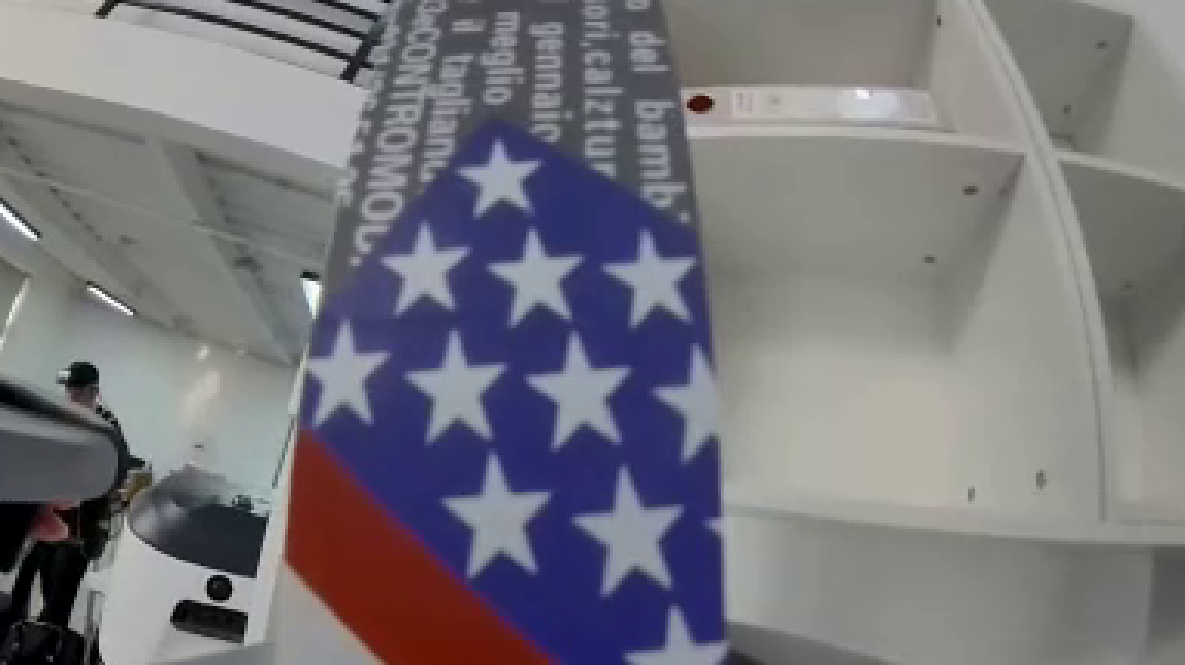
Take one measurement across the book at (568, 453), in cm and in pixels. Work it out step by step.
Physical size ≈ 5.3 cm
Endpoints: (295, 453), (716, 453)
Size in the image = 716 − 295 = 421 px
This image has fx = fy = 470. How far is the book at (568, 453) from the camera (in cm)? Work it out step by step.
Depth = focal length × physical size / size in the image = 470 × 5.3 / 421 = 5.9 cm
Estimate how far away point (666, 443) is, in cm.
5.7
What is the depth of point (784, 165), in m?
0.395
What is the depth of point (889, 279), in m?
0.506
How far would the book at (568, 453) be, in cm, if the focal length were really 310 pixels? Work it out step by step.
Depth = focal length × physical size / size in the image = 310 × 5.3 / 421 = 3.9 cm
